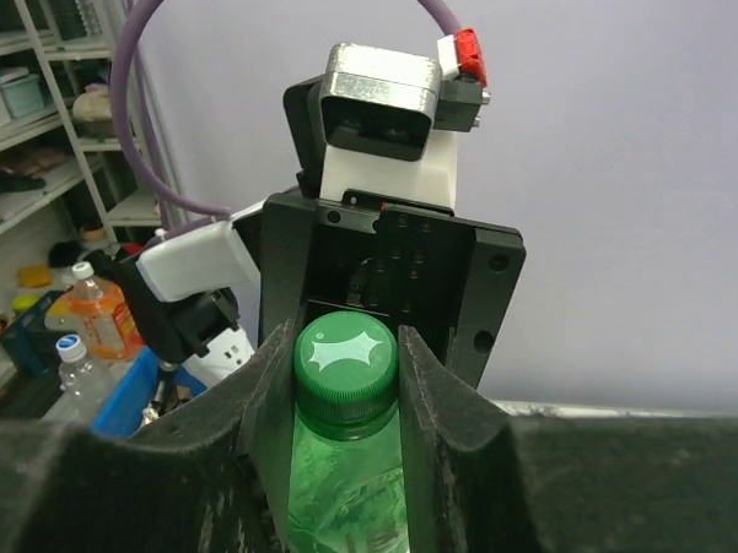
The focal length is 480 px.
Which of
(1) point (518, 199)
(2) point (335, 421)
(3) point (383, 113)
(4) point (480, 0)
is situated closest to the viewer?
(2) point (335, 421)

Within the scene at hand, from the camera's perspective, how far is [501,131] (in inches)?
23.12

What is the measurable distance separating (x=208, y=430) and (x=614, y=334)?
2.523 ft

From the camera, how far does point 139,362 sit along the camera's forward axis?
743 millimetres

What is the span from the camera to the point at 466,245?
7.91 inches

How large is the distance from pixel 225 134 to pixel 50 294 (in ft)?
5.944

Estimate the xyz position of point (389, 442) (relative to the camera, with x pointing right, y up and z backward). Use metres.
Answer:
(0.006, -0.048, -0.139)

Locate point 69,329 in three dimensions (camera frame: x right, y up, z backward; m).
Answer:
(-1.148, -0.203, -1.836)

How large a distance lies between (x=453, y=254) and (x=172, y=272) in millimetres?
326

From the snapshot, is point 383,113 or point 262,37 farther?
point 262,37

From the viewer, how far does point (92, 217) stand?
7.556 feet

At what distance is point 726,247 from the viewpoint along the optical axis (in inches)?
24.68

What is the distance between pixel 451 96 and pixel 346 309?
0.101 meters

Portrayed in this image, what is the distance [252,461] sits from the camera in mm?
73

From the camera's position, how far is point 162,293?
0.469 m

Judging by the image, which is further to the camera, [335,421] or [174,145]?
[174,145]

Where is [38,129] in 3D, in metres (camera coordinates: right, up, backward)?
(-1.291, 0.576, -1.864)

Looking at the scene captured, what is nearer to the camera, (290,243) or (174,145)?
(290,243)

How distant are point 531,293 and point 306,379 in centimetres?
64.1

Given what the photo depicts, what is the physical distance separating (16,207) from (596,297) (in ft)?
6.845

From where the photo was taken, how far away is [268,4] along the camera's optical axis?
21.72 inches

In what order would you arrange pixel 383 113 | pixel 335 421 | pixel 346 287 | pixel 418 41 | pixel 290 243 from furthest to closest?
pixel 418 41 > pixel 346 287 > pixel 290 243 > pixel 383 113 > pixel 335 421

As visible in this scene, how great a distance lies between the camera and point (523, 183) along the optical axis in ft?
2.033
